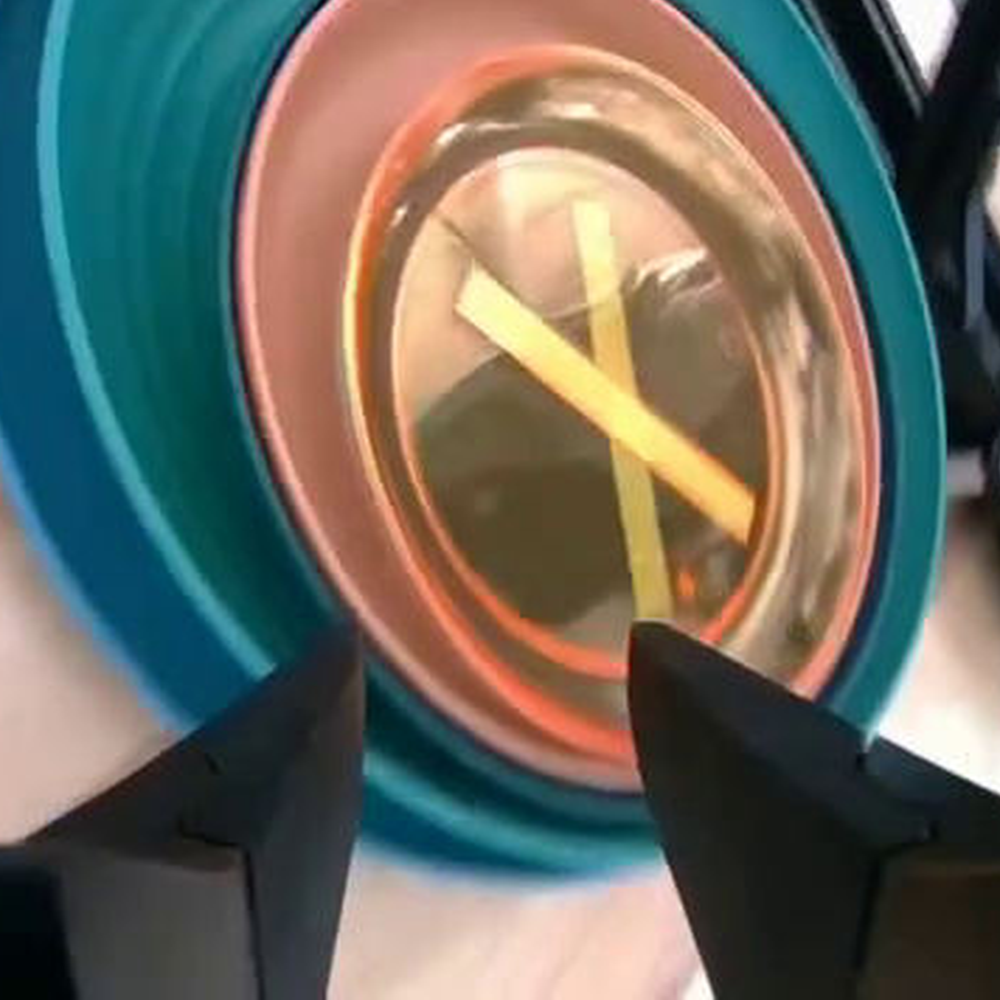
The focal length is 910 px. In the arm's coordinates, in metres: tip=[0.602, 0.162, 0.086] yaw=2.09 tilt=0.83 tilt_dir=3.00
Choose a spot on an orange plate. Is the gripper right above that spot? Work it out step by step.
Orange plate: at (613, 411)
Going straight down, the gripper lands at: (239, 689)
Error right in the picture ≈ 0.072 m
Error up in the picture ≈ 0.061 m
Picture right, in the arm's axes = (cos(yaw), sin(yaw)) = (cos(2.09), sin(2.09)) = (-0.496, 0.868)
Picture up, in the arm's axes = (-sin(yaw), cos(yaw)) = (-0.868, -0.496)
Move = error right × picture right + error up × picture up = 0.072 × (-0.496, 0.868) + 0.061 × (-0.868, -0.496) = (-0.089, 0.032) m
Goal = tip + move = (0.602, 0.162) + (-0.089, 0.032) = (0.513, 0.194) m
Length of the move = √((-0.089)² + 0.032²) = 0.095 m
Lined up (within 0.02 m)? 0.095 ≥ 0.02, so no
